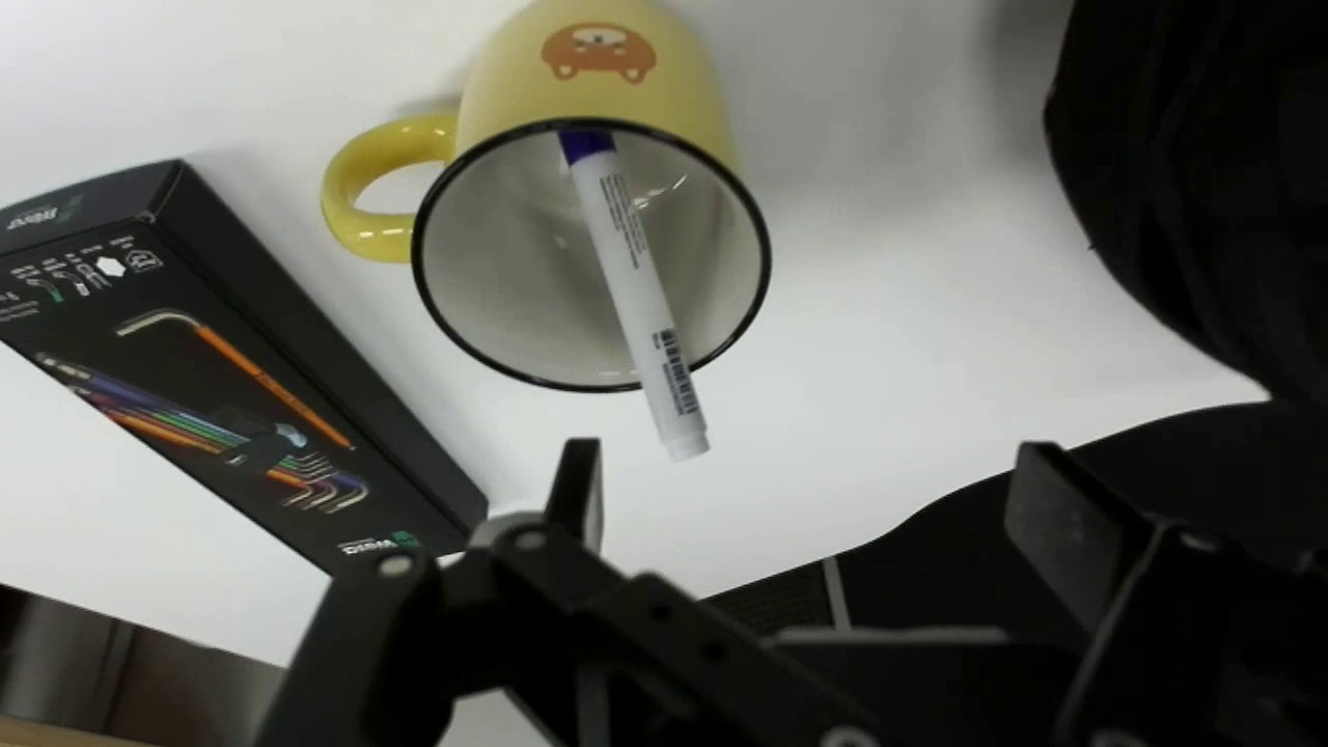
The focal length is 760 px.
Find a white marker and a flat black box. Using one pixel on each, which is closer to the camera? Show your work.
White marker: at (635, 274), depth ≈ 22.8 cm
Flat black box: at (229, 354), depth ≈ 29.9 cm
Compare the depths: 22.8 < 29.9
Answer: white marker
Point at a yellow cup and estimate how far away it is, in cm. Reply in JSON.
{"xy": [508, 94], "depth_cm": 19.1}
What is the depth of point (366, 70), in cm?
24.9
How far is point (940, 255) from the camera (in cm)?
32.4
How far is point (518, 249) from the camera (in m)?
0.246
